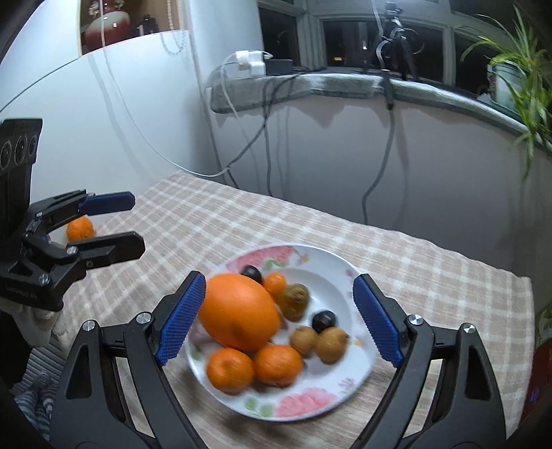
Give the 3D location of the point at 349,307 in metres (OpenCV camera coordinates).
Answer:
(0.067, 0.084, 0.179)

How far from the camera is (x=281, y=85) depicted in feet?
1.214

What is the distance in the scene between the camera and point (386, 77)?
0.817ft

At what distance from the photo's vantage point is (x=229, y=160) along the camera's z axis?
61.8 cm

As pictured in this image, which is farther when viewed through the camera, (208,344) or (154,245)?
(154,245)

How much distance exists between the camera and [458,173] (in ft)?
0.895

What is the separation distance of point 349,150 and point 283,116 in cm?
16.0

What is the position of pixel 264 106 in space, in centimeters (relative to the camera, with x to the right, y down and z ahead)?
(-3.0, -25.0, 43.1)

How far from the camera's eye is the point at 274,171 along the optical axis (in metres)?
0.543

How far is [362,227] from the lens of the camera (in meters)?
0.287

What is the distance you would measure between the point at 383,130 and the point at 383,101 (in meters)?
0.054

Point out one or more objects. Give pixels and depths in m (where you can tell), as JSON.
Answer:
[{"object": "dark plum-looking fruit", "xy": [250, 273]}, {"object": "floral plate", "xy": [348, 374], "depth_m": 0.126}]

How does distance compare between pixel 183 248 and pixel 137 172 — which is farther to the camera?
pixel 137 172

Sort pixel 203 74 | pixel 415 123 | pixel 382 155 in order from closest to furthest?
pixel 415 123, pixel 382 155, pixel 203 74

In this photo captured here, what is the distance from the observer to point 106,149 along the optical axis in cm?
34.5

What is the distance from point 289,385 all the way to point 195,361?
8.2 cm

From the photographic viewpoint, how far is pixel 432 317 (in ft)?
0.542

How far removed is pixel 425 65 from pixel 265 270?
114.5 cm
